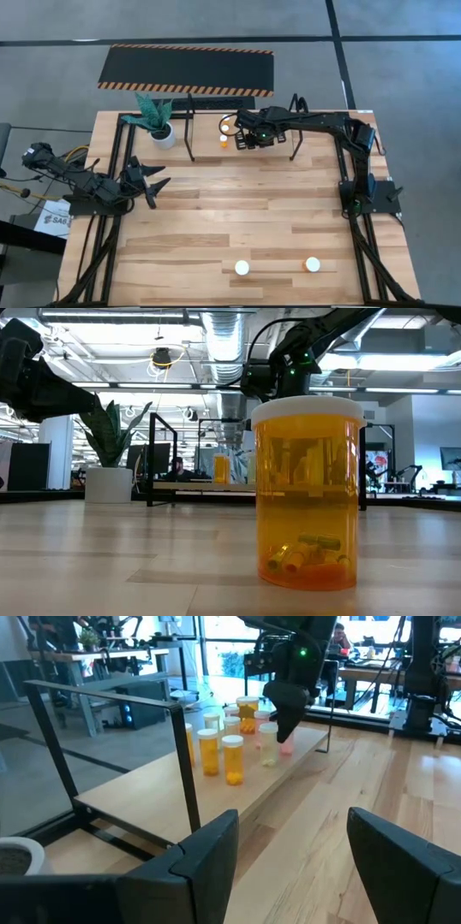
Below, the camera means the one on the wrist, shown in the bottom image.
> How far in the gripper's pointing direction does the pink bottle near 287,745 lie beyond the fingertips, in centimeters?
36.8 centimeters
